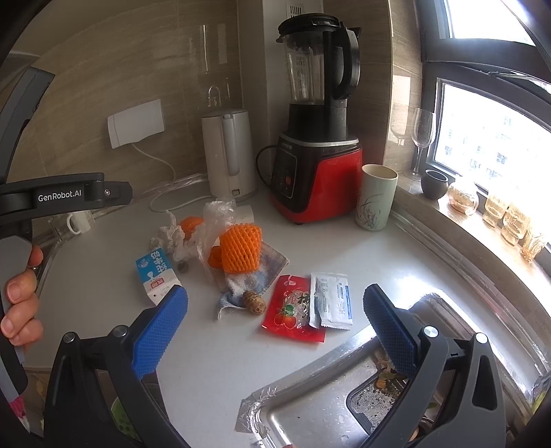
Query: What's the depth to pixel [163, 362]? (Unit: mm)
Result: about 236 mm
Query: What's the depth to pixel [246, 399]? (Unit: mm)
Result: about 203 mm
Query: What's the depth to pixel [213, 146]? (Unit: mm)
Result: about 510 mm
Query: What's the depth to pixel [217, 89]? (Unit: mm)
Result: about 585 mm
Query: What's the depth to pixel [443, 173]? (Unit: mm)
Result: about 446 mm
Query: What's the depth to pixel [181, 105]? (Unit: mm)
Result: about 561 mm
